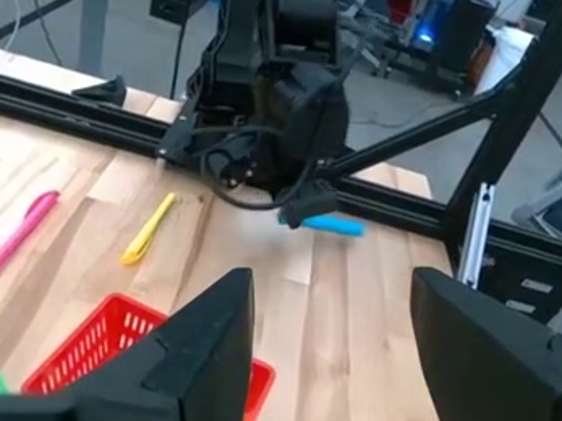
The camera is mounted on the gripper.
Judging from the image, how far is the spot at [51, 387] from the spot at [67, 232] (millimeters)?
That's roughly 219 mm.
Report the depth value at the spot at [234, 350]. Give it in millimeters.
Roughly 82 mm.
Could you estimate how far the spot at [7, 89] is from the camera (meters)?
The camera is 0.73 m from the spot at [7, 89].
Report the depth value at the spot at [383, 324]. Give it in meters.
0.58 m, roughly.
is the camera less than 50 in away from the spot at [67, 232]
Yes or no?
yes
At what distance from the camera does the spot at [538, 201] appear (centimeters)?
Approximately 170 cm.
